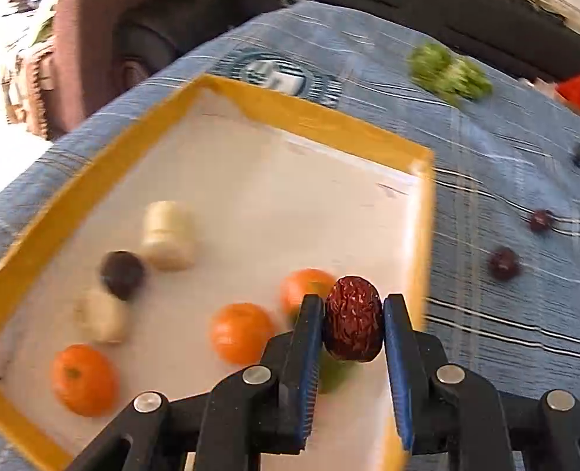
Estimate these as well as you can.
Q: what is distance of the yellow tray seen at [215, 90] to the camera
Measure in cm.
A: About 31.8cm from the camera.
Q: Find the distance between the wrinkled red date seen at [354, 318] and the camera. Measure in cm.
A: Roughly 10.6cm from the viewpoint.
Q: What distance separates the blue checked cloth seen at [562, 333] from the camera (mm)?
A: Somewhere near 231mm.
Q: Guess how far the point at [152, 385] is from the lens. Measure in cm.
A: Close to 17.5cm.
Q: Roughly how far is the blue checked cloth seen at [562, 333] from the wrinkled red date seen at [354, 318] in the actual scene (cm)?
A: Estimated: 24.5cm.
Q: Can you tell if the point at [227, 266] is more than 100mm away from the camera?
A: yes
